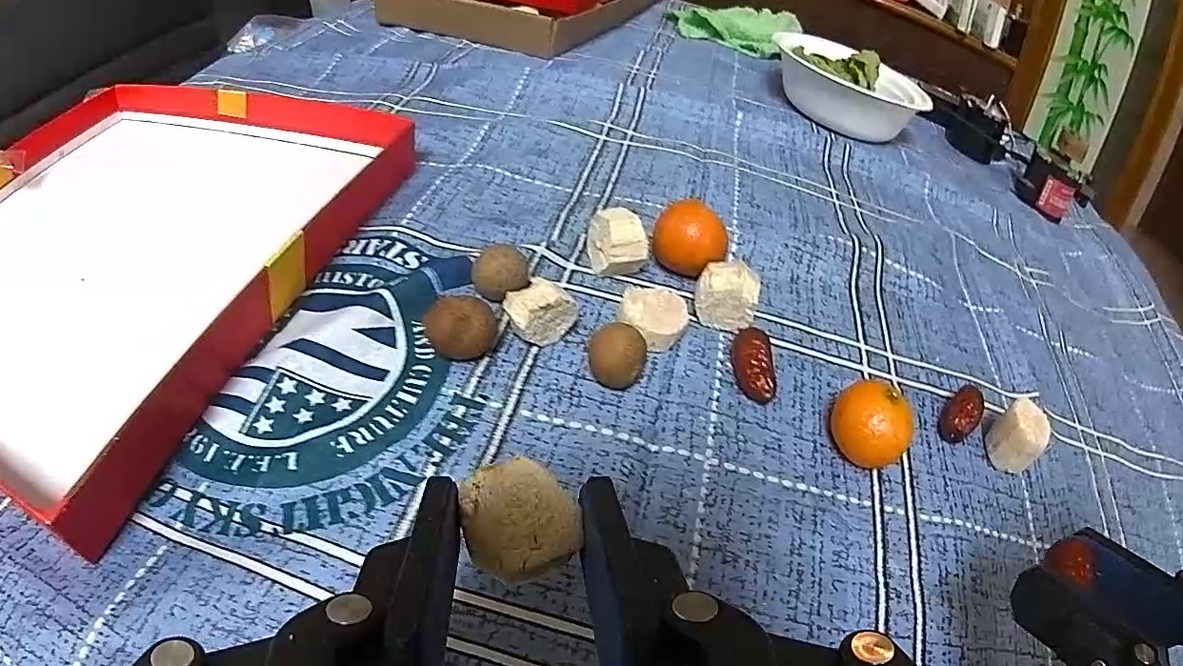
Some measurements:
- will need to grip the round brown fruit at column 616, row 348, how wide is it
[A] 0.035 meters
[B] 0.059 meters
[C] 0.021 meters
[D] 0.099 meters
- [C]
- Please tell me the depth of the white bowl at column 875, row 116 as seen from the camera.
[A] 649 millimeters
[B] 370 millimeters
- [B]
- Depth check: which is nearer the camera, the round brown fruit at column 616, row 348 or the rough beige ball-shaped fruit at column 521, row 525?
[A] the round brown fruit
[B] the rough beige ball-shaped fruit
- [B]
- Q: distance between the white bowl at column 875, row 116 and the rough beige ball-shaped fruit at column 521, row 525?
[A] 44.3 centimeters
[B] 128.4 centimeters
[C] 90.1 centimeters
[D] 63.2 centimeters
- [A]
